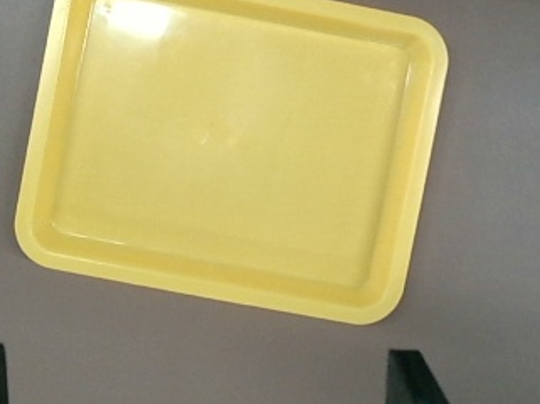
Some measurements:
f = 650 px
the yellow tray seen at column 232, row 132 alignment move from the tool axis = right: 0.3 centimetres; up: 0.6 centimetres
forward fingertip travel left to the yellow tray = 41.4 centimetres
